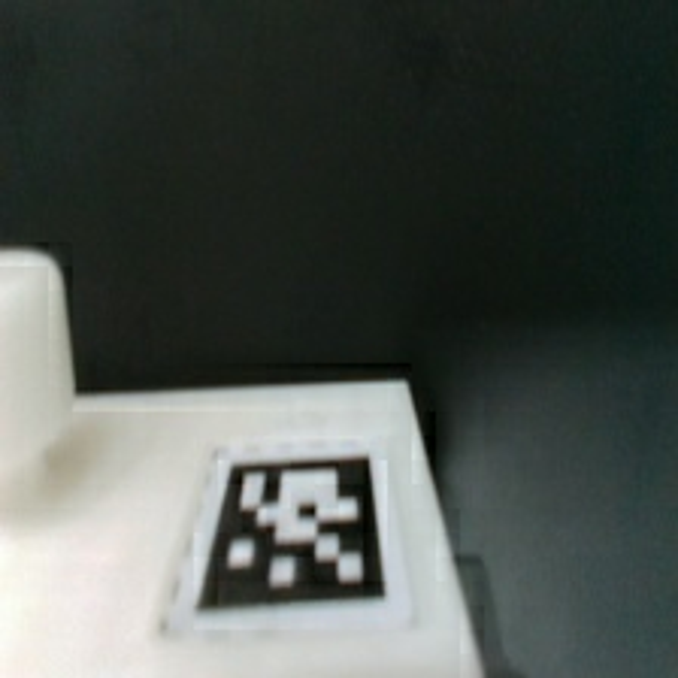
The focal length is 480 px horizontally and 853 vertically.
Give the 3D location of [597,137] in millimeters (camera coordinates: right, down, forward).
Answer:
(44, -19, 82)

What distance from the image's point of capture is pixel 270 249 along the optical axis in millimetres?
85

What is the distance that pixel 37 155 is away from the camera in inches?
3.20

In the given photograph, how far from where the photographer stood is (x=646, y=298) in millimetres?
87

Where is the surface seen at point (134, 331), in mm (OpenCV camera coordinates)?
(-38, 0, 86)

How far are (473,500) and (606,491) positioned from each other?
2.6cm

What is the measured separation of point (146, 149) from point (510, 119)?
62 mm

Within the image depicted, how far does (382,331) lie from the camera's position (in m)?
0.087

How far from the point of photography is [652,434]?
0.301ft

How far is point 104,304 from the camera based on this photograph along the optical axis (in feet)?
0.281

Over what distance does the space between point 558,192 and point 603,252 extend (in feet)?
0.035

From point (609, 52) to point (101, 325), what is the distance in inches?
3.62

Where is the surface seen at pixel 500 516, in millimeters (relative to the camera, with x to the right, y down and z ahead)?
(31, 20, 94)

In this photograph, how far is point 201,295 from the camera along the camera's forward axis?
86mm

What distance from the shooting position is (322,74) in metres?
0.080

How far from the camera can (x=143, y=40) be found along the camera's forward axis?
3.09 inches
